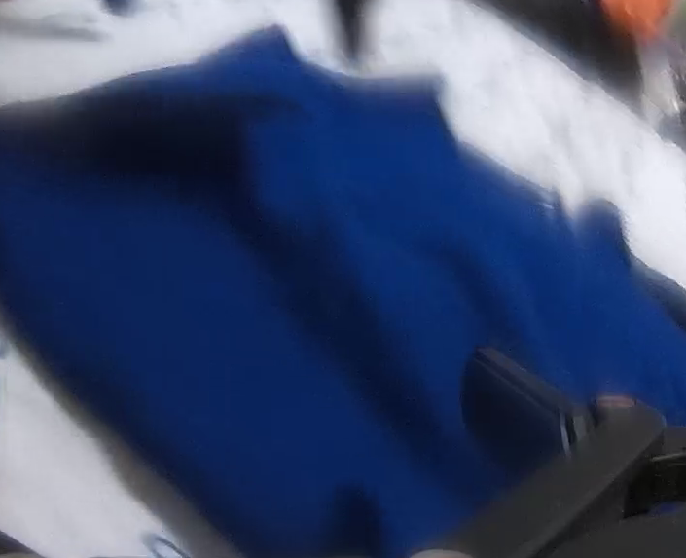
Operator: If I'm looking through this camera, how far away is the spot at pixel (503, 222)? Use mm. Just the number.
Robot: 284
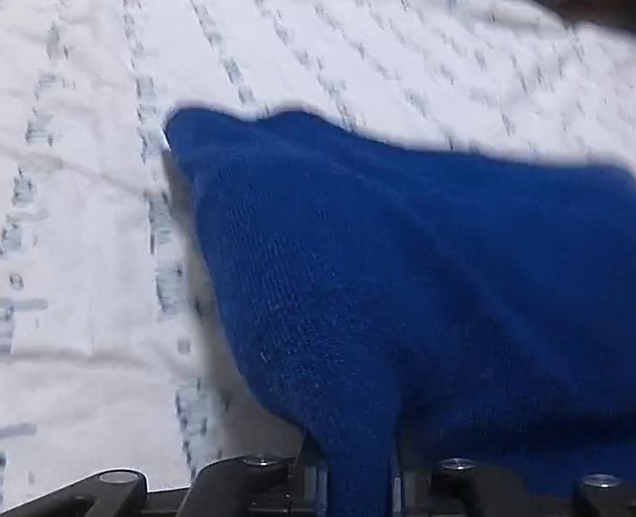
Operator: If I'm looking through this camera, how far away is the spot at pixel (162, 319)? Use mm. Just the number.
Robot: 230
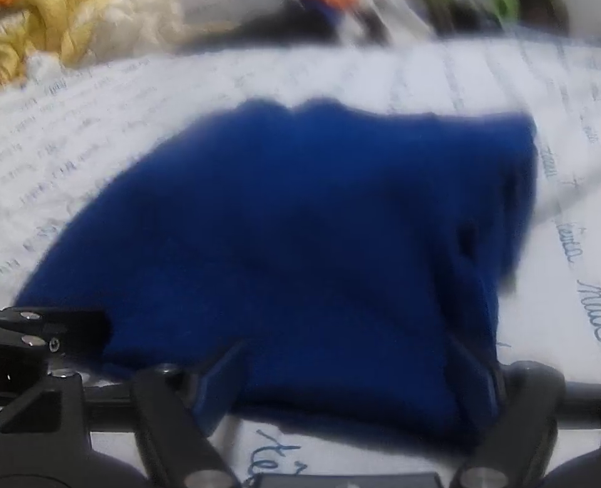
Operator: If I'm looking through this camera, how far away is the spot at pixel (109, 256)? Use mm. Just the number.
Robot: 196
